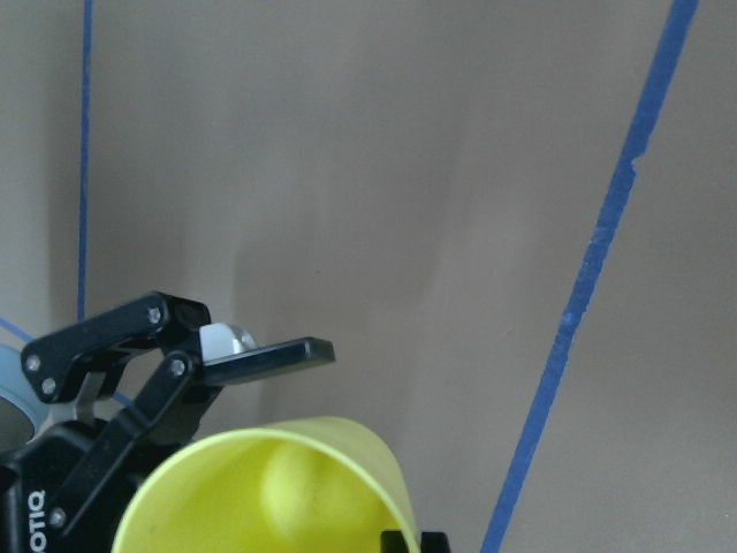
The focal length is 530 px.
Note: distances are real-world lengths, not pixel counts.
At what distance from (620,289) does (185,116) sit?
29.7 cm

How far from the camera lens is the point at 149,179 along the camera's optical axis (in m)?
0.40

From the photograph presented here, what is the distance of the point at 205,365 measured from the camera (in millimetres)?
186

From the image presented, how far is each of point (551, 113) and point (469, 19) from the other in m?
0.06

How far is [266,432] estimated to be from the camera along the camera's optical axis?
6.35 inches

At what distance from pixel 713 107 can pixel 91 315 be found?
476mm

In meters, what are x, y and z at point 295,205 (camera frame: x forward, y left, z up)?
(0.340, 0.047, 0.044)

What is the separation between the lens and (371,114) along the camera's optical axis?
0.989 ft

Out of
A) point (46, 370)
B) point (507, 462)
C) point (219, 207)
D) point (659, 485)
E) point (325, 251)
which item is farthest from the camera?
point (219, 207)

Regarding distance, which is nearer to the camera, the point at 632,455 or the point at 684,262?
the point at 684,262

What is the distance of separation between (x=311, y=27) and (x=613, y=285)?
0.718 feet

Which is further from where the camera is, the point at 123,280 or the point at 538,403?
the point at 123,280

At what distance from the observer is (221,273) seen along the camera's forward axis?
384 mm

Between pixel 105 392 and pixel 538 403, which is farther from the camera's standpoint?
pixel 538 403

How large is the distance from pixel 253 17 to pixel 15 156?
0.970 feet

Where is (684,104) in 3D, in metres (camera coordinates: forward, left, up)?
(0.230, -0.137, 0.074)

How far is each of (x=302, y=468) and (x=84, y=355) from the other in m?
0.09

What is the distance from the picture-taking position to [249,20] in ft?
1.08

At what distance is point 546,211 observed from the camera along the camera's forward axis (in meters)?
0.27

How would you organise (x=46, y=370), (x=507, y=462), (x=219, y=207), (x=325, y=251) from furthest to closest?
(x=219, y=207) > (x=325, y=251) > (x=507, y=462) > (x=46, y=370)

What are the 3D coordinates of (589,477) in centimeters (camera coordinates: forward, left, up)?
(28.3, -11.8, -10.8)

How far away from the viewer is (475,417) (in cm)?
30.9

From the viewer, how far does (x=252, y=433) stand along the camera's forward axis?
0.531ft
